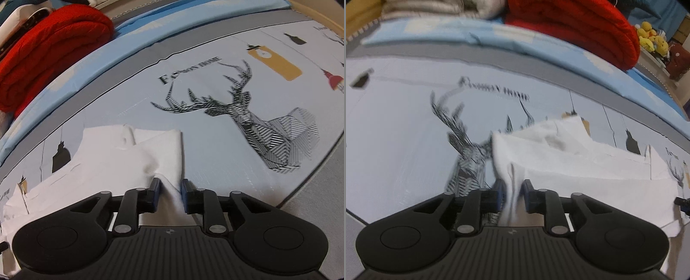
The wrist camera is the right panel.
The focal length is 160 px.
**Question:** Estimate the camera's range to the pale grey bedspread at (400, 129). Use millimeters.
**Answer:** 185 millimeters

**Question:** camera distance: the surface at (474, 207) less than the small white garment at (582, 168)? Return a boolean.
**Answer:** True

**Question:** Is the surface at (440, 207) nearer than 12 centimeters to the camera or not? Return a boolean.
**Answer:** True

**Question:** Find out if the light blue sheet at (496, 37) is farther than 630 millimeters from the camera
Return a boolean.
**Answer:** False

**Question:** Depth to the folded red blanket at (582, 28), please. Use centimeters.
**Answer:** 42.0 centimeters

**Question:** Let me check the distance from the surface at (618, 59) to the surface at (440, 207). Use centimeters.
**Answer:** 73.5 centimeters

